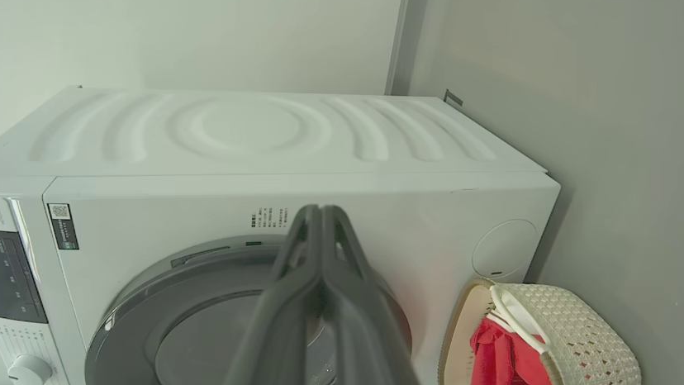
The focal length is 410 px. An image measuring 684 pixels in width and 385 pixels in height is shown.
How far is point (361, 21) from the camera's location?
1.036 m

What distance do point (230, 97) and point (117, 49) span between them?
37.0 centimetres

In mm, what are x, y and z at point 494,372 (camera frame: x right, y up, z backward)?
(231, -274, -623)

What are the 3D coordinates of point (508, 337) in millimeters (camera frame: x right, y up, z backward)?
(244, -214, -608)

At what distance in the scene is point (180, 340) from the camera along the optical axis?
1.835 feet

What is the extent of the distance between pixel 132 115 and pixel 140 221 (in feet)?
0.835

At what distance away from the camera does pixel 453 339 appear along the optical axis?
0.673 meters

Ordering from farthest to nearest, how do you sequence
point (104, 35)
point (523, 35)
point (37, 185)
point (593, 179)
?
point (104, 35) → point (523, 35) → point (593, 179) → point (37, 185)

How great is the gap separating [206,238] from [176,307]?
0.361 feet

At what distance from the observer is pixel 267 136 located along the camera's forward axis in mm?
631

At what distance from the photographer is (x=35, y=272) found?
0.472 metres

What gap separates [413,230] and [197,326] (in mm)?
335

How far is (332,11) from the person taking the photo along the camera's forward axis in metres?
1.006

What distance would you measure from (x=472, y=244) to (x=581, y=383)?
0.219 m

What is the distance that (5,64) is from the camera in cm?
88.6

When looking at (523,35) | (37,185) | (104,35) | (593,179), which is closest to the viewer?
(37,185)

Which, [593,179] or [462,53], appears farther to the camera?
[462,53]

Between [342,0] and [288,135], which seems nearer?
[288,135]

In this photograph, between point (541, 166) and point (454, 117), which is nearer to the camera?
point (541, 166)

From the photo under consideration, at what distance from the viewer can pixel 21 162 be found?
0.489 meters

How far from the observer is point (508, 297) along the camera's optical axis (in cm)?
54.3

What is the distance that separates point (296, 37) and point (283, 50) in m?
0.045

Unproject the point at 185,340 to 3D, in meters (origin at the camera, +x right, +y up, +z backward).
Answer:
(-0.227, -0.216, -0.563)
